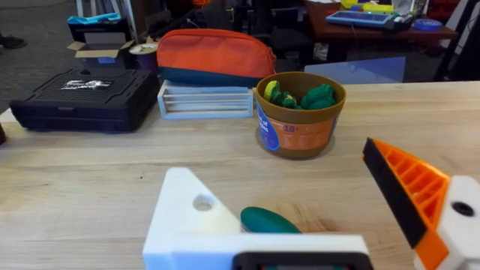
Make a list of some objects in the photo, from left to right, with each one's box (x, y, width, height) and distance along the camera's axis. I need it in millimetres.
1. black plastic case: [10, 70, 150, 62], 507 mm
2. cardboard box: [68, 32, 67, 37], 3081 mm
3. orange zipper pouch: [157, 28, 118, 59], 552 mm
4. green oval object: [241, 207, 60, 26], 323 mm
5. black office chair: [248, 0, 66, 64], 2585 mm
6. brown plastic bucket: [254, 72, 92, 87], 407 mm
7. blue tablet: [326, 10, 67, 18], 1423 mm

